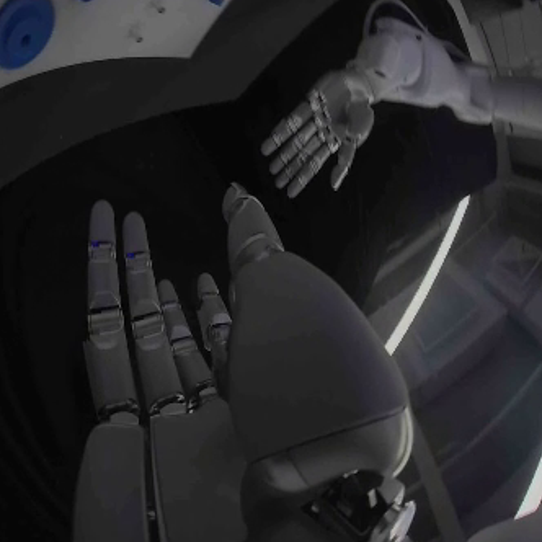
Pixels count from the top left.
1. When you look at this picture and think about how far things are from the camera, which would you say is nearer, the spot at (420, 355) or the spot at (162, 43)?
The spot at (162, 43)
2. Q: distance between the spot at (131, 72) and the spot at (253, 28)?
297 millimeters
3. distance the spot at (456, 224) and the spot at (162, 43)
2265 millimeters
